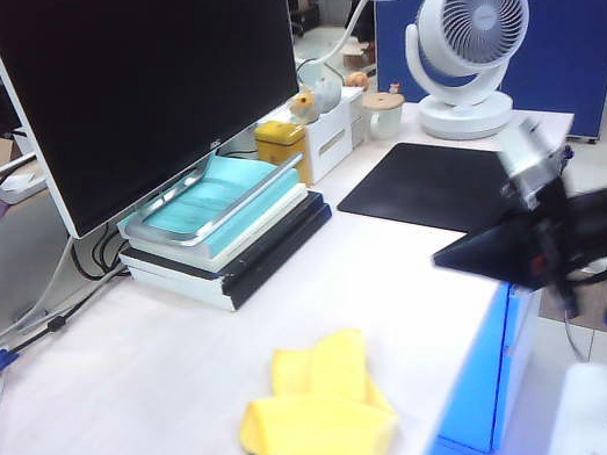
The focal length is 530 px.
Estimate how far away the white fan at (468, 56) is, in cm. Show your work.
Physical size ≈ 22.2 cm
Endpoints: (406, 56), (511, 56)
Size in pixels = 511 - 406 = 105 px
Depth = focal length × physical size / size in pixels = 530 × 22.2 / 105 = 112.1 cm
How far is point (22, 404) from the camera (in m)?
0.66
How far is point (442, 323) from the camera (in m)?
0.69
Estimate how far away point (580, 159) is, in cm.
263.5
